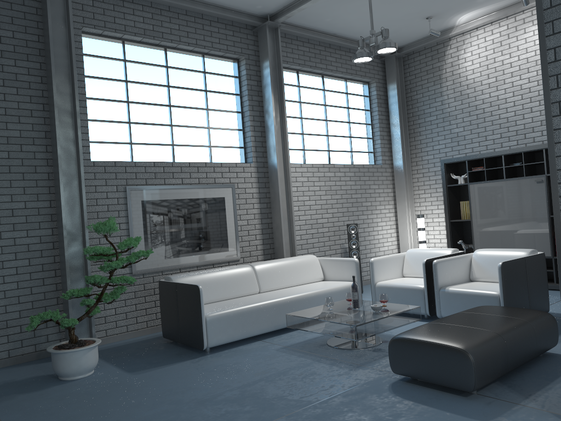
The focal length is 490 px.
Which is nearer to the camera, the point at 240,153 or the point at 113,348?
the point at 113,348

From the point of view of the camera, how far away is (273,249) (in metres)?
6.86

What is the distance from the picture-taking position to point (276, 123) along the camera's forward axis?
6.75 m

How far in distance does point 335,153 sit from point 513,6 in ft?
10.8

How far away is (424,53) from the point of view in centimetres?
830

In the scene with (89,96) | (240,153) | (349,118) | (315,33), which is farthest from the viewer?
(349,118)

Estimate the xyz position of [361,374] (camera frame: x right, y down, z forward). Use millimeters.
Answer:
(615, 1241, 3676)

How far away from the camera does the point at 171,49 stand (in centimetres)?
620

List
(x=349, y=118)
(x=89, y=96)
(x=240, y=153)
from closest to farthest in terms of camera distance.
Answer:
1. (x=89, y=96)
2. (x=240, y=153)
3. (x=349, y=118)

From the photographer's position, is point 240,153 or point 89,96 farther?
point 240,153

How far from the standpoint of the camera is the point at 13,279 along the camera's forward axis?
4782mm

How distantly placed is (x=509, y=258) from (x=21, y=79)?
5342mm

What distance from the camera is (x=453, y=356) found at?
3095 mm

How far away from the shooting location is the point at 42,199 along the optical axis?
4987 millimetres

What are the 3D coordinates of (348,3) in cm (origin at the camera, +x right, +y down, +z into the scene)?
(90, -276, 646)

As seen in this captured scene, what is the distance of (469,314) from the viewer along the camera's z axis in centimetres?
386

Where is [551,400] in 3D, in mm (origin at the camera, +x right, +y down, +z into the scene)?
(1640, 1152, 2941)

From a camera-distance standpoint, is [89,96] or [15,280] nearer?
[15,280]

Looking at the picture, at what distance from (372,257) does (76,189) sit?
195 inches

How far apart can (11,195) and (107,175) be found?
985mm

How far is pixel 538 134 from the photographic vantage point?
6.94 meters

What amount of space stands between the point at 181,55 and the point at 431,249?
402 centimetres

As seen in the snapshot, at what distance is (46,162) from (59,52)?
1.14m
